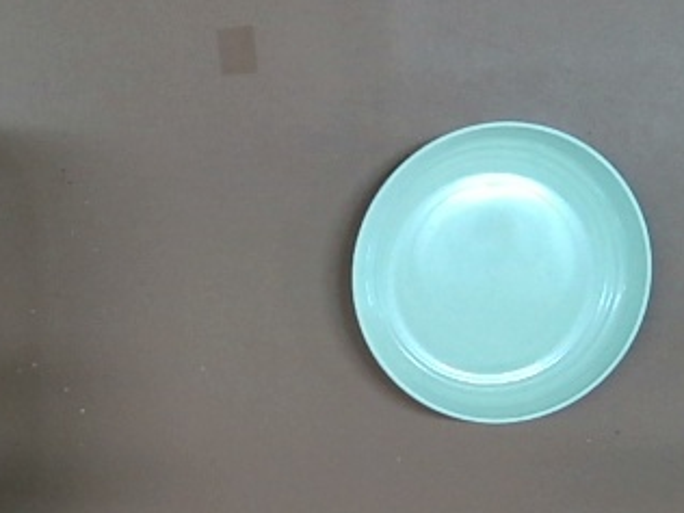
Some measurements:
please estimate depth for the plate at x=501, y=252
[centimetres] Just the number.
56.6
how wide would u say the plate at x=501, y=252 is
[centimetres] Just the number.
19.9
